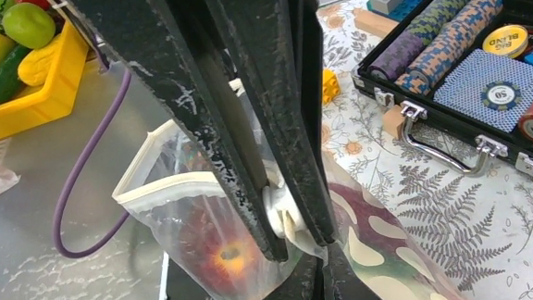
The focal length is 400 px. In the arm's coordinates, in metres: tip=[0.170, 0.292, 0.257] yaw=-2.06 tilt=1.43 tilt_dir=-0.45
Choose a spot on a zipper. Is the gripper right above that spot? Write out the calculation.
Zipper: at (285, 209)
Spot straight below the gripper: (324, 249)
Gap right in the image ≈ 0.002 m
Gap up in the image ≈ -0.007 m, ignoring height (the point only appears above the landing spot because of the viewpoint)
Image right, in the arm's axes = (cos(yaw), sin(yaw)) = (cos(-2.06), sin(-2.06)) = (-0.470, -0.883)
Image up, in the arm's axes = (-sin(yaw), cos(yaw)) = (0.883, -0.470)
Move = gap right × image right + gap up × image up = 0.002 × (-0.470, -0.883) + (-0.007) × (0.883, -0.470) = (-0.007, 0.002) m
Target = tip + move = (0.170, 0.292) + (-0.007, 0.002) = (0.163, 0.294) m
Distance to move = √((-0.007)² + 0.002²) = 0.007 m
Lined up (within 0.02 m)? 0.007 < 0.02, so yes
